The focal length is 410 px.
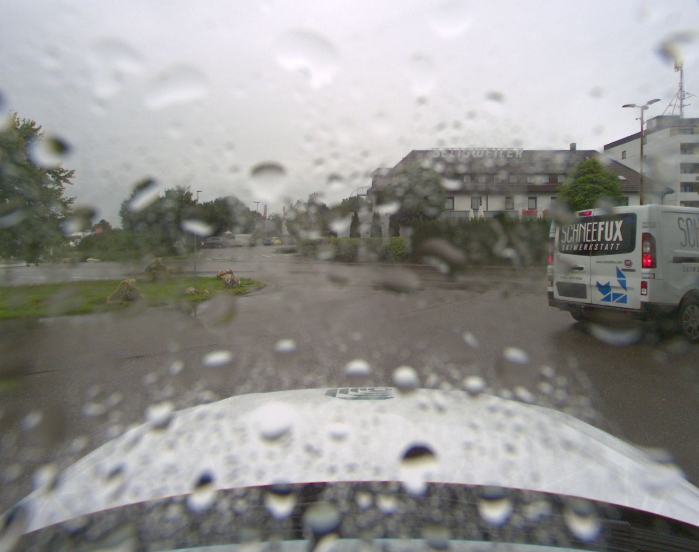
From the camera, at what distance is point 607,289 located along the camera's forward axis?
20.0 ft

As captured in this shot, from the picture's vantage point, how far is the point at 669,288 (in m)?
5.65

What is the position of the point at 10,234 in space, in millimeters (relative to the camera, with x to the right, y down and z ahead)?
(-9395, -1151, 11382)

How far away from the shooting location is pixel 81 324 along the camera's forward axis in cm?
729

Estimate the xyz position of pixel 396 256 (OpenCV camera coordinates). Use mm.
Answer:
(3174, -1325, 27295)

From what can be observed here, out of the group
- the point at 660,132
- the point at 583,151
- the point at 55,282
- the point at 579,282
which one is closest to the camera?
the point at 579,282

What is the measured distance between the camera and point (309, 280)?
1621 centimetres

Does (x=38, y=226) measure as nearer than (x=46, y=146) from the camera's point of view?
Yes

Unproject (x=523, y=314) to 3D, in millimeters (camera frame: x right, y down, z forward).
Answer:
(3486, 731, 8259)

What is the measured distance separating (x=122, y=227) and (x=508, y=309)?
135 ft

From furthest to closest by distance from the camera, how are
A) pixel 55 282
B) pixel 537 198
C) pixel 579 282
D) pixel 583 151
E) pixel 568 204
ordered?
pixel 583 151 → pixel 537 198 → pixel 568 204 → pixel 55 282 → pixel 579 282

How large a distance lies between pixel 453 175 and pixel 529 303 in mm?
39715

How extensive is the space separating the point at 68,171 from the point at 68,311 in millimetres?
6933

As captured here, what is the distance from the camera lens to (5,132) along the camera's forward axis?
35.9ft

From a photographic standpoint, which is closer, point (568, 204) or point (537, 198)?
point (568, 204)

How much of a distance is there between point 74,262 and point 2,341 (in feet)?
82.5

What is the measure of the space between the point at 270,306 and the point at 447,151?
148 feet

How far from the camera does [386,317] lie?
7965 millimetres

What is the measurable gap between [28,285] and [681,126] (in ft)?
260

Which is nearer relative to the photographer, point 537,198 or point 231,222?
point 537,198

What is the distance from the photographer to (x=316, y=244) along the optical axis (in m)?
34.3

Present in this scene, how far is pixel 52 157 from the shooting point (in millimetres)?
12722

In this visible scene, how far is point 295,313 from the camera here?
8258mm
